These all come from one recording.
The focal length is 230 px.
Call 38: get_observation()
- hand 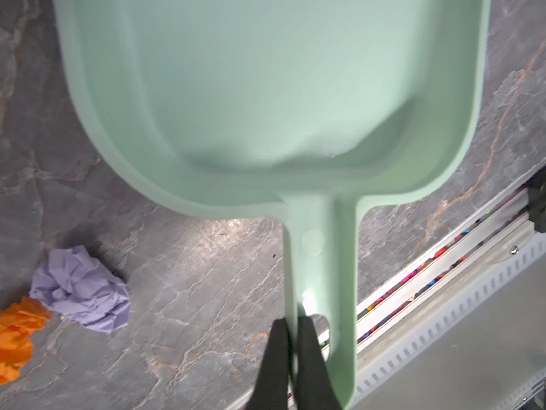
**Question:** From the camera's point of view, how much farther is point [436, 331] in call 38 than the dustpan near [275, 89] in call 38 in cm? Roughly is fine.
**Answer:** 15

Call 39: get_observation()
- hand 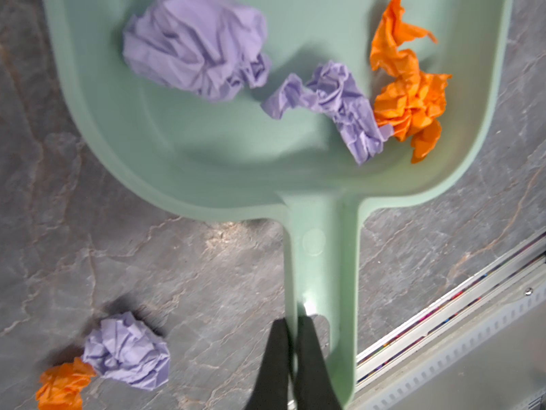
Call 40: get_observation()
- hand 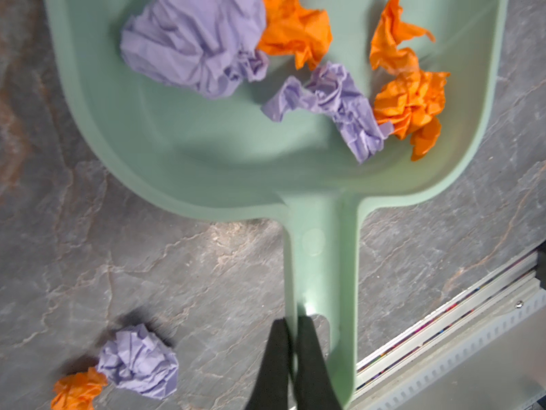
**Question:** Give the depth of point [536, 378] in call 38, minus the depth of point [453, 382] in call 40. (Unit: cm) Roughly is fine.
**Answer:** 12

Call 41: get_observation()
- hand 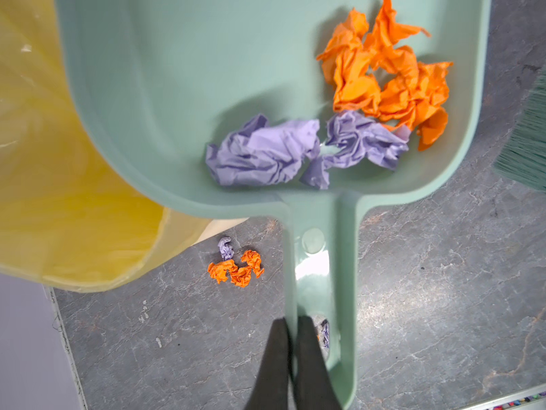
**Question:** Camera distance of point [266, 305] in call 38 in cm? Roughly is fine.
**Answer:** 17

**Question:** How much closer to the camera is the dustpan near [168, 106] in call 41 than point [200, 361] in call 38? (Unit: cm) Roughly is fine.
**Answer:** 9

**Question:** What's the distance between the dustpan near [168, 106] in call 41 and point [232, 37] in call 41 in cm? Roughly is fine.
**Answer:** 4

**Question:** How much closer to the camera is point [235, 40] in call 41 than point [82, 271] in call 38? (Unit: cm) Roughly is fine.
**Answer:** 2

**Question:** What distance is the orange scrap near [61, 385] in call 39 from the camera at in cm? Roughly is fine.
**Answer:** 12

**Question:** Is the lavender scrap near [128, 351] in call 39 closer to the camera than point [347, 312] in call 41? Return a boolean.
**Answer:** False

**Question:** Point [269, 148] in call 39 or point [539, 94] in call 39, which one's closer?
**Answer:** point [269, 148] in call 39

